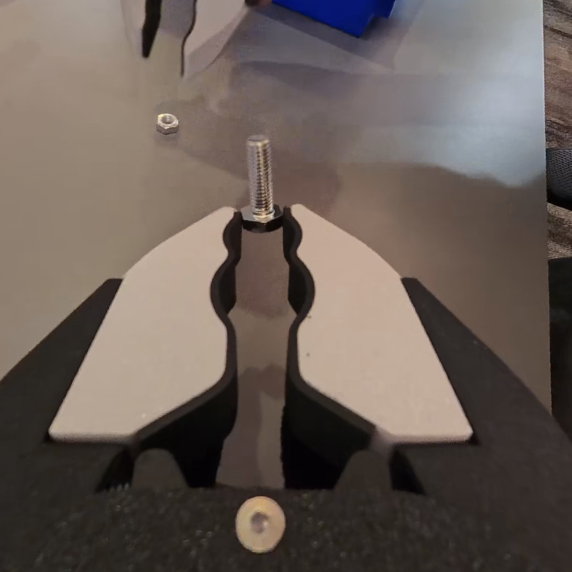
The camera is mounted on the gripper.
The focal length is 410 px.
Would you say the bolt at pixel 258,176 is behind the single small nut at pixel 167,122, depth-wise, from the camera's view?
No.
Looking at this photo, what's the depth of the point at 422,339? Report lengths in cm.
Around 8.2 cm.
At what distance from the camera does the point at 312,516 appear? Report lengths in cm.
Around 5.3 cm.
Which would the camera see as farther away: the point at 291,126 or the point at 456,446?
The point at 291,126.
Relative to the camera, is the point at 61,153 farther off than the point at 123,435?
Yes.
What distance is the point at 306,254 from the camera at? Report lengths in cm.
Around 10.3 cm.
